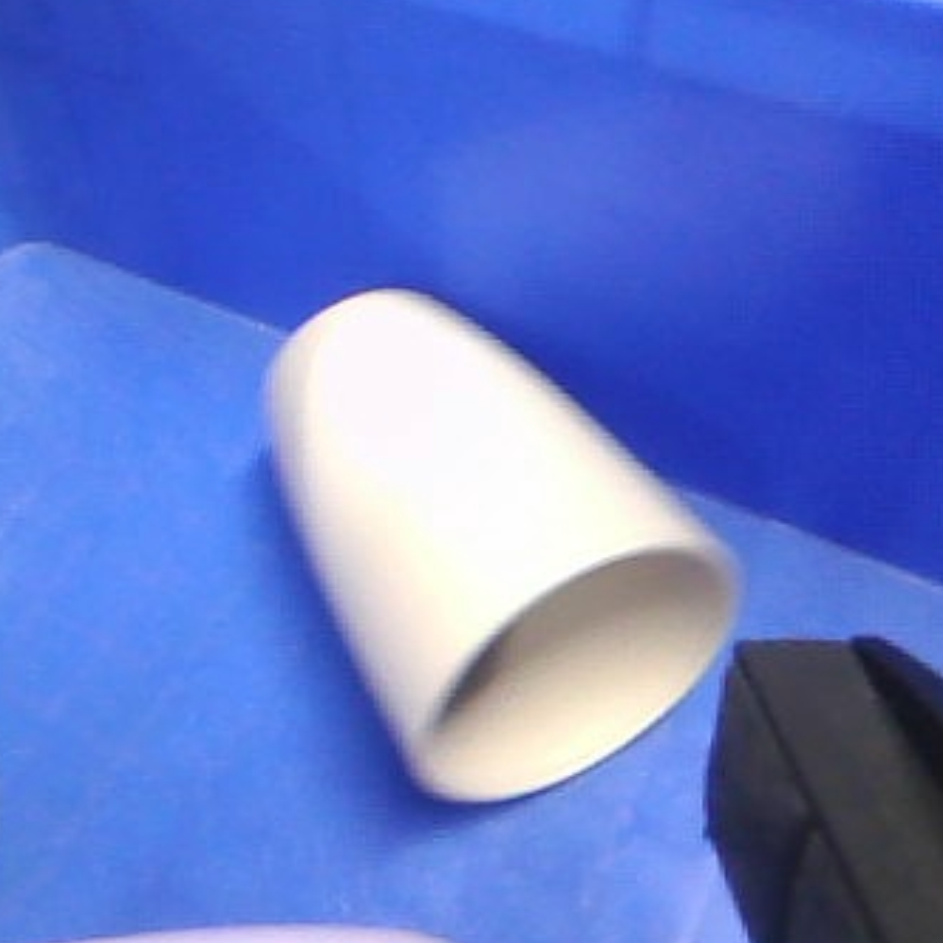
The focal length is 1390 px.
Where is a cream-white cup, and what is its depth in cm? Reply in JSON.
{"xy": [533, 598], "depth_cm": 26.0}
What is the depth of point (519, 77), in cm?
28.7
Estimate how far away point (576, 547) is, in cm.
26.6
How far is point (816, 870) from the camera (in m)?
0.092
